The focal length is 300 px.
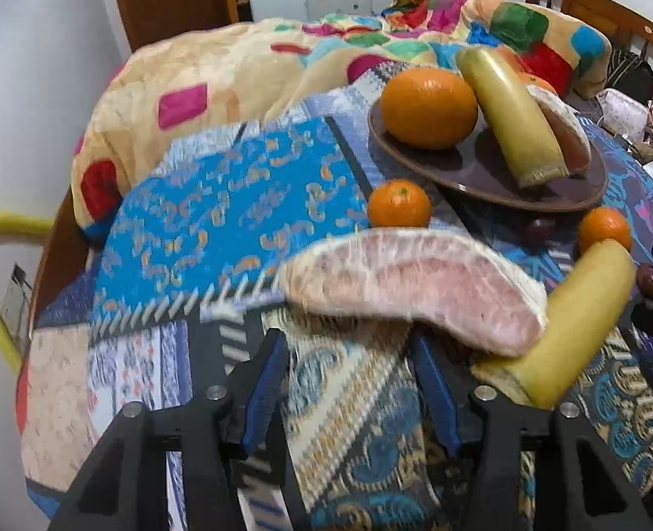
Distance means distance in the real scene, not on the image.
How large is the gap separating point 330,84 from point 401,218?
1.052 ft

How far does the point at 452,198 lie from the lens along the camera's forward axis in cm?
16.7

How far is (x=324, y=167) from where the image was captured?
198 mm

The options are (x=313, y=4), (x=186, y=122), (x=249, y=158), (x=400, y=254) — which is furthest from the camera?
(x=313, y=4)

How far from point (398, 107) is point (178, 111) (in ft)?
1.272

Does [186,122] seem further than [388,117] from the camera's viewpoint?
Yes

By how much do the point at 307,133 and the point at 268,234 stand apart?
4.30 inches

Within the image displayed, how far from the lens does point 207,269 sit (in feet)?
0.531

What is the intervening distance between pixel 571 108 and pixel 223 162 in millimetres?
392

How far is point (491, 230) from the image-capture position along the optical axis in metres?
0.149

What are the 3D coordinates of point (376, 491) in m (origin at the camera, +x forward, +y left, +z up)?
(0.087, -0.017, -0.085)

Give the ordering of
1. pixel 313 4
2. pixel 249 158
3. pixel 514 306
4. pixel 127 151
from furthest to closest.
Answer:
1. pixel 313 4
2. pixel 127 151
3. pixel 249 158
4. pixel 514 306

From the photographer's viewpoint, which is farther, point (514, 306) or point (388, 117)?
point (388, 117)

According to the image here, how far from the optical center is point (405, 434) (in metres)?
0.100

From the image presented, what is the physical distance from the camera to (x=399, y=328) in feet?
0.416

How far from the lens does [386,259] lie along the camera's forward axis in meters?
0.120

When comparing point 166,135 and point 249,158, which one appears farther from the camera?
point 166,135

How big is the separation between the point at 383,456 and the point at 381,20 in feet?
3.696

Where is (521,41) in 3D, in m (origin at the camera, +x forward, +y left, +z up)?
(0.433, -0.444, 0.529)

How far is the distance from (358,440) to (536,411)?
67mm

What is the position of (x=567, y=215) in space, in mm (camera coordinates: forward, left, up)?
(146, -157, 32)

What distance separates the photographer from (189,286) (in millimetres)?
157

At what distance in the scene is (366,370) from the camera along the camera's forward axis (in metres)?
0.118
